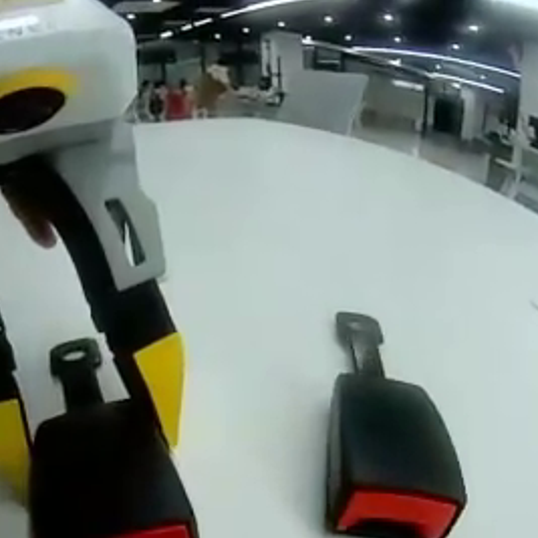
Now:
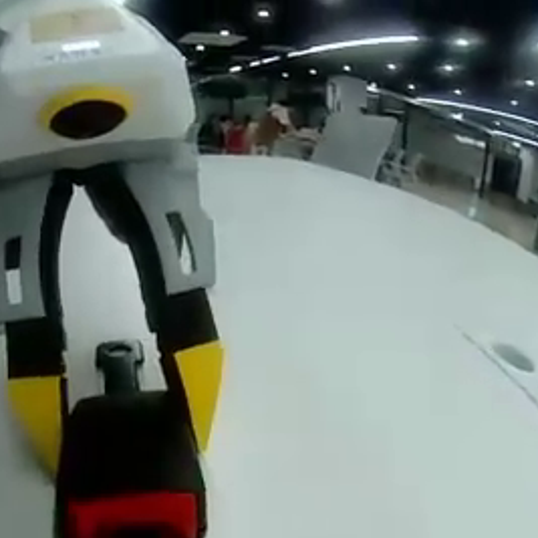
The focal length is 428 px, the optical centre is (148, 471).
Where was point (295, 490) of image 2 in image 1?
[507, 449]
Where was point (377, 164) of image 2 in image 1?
[350, 120]
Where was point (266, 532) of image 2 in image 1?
[511, 489]
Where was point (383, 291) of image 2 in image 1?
[449, 254]
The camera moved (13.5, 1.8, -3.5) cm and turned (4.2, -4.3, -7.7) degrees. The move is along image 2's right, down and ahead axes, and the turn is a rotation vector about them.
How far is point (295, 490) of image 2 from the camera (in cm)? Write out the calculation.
Same point in image 1: (507, 449)
Lens distortion: too large to triangulate
Depth ≈ 18.6 cm
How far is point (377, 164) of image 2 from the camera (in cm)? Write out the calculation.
Same point in image 1: (350, 120)
Lens distortion: too large to triangulate
Depth ≈ 90.9 cm
